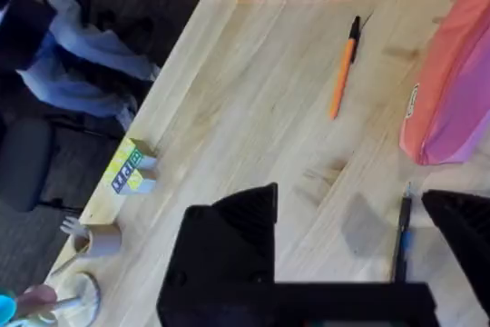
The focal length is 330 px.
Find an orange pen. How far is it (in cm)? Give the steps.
Position in the image: (348, 57)
Edges: (331, 118), (360, 18)
Size in the image = √((360 - 331)² + (118 - 18)²) = 104 px
Actual size ≈ 14.2 cm
Depth = focal length × actual size / size in the image = 330 × 14.2 / 104 = 45.1 cm
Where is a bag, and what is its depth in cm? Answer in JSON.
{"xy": [482, 37], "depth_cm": 30.7}
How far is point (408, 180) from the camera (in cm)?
40.0
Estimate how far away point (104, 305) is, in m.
0.620
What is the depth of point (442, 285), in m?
0.371
